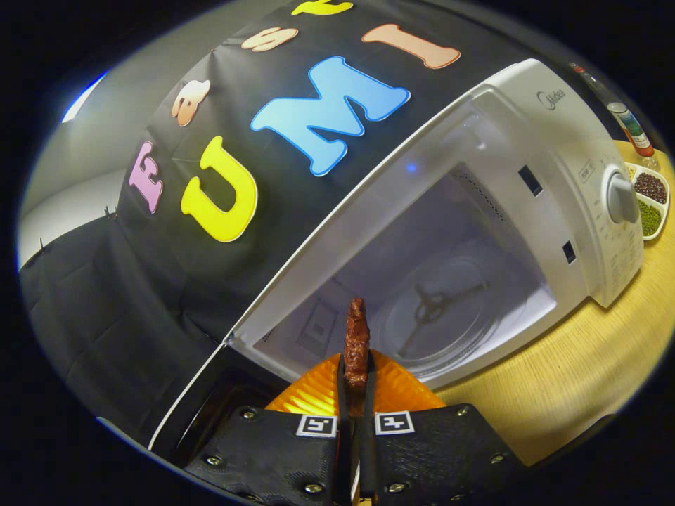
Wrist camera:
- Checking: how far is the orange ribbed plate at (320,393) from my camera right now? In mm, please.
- 84 millimeters
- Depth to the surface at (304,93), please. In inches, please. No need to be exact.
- 18 inches
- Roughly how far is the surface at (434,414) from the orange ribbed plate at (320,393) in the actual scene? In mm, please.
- 51 millimeters
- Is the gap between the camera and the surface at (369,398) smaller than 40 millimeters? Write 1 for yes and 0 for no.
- 0
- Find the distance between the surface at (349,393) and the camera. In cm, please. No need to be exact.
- 9 centimeters
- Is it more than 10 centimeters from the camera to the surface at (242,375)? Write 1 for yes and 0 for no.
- 1
